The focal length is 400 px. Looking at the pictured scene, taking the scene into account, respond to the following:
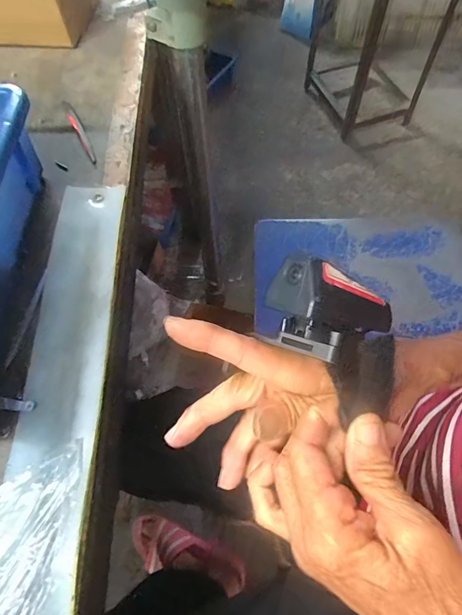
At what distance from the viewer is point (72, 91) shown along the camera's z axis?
437mm

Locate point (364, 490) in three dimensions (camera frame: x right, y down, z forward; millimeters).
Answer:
(60, 82, 181)

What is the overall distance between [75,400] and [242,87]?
1351 millimetres

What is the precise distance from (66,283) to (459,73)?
1584mm

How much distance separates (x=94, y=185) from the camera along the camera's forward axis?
0.369 meters

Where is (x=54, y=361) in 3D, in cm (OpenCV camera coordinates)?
(-12.4, 3.8, 28.5)

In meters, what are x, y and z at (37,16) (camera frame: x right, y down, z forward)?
(-0.213, -0.320, 0.445)

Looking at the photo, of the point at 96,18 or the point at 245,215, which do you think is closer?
the point at 96,18

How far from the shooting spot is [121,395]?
2.956 ft

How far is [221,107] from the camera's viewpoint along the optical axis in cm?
129.3

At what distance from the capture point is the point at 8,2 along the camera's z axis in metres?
0.435

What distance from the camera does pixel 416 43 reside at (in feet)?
5.026

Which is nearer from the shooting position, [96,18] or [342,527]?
[342,527]

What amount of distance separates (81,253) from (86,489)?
175 millimetres

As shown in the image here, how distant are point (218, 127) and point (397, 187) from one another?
58.1 cm

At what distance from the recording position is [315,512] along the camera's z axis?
0.561ft

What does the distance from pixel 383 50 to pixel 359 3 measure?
6.83 inches

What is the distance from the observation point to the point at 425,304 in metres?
0.900

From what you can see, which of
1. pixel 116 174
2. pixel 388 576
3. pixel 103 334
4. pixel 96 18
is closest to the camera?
pixel 388 576

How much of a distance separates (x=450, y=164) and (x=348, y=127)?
34.6 centimetres

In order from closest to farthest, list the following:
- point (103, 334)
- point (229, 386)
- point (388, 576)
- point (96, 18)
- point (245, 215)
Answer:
point (388, 576)
point (229, 386)
point (103, 334)
point (96, 18)
point (245, 215)

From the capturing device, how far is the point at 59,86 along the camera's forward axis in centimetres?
44.0

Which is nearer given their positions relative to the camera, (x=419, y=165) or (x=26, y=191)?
(x=26, y=191)
